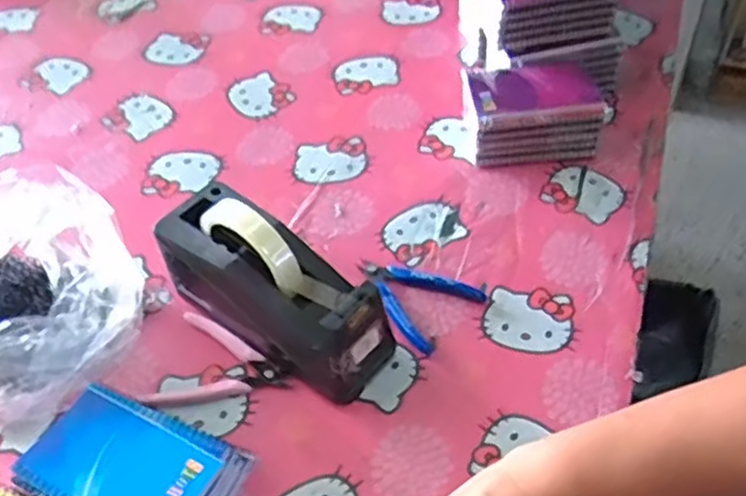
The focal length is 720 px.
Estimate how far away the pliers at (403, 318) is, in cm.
65.6
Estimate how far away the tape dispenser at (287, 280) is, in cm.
59.5
